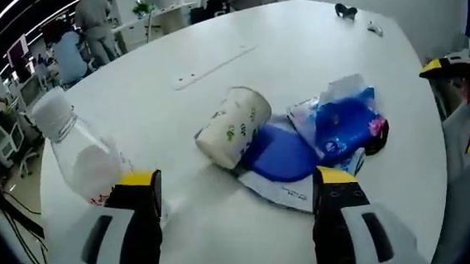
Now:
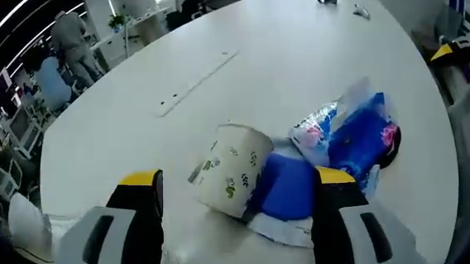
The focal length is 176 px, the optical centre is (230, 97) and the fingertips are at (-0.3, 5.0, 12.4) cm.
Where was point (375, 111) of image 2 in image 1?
[364, 103]
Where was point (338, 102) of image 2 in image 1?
[330, 85]
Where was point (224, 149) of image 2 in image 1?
[231, 104]
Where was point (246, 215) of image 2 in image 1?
[238, 168]
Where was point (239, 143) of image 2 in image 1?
[244, 99]
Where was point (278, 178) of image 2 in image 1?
[271, 143]
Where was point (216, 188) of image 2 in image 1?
[219, 132]
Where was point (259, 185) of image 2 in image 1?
[254, 142]
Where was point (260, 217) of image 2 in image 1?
[250, 174]
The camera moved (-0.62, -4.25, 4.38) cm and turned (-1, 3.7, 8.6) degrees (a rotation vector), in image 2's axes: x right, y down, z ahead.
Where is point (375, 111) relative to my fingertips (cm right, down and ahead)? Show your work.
Same point in image 1: (364, 103)
Lens distortion: too large to triangulate
Depth by eye ≈ 17.5 cm
Right of the camera ≈ 19.2 cm
Down from the camera ≈ 1.8 cm
From the fingertips = (right, down, depth) − fingertips = (19.2, 1.8, 17.5) − (-0.3, 5.0, 12.4) = (19.5, -3.2, 5.1) cm
Is that point where the fingertips would close? no
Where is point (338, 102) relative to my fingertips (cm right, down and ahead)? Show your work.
Same point in image 1: (330, 85)
Lens distortion: too large to triangulate
Depth by eye ≈ 16.5 cm
Right of the camera ≈ 11.7 cm
Down from the camera ≈ 0.5 cm
From the fingertips = (right, down, depth) − fingertips = (11.7, 0.5, 16.5) − (-0.3, 5.0, 12.4) = (12.0, -4.5, 4.1) cm
Is that point where the fingertips would close? no
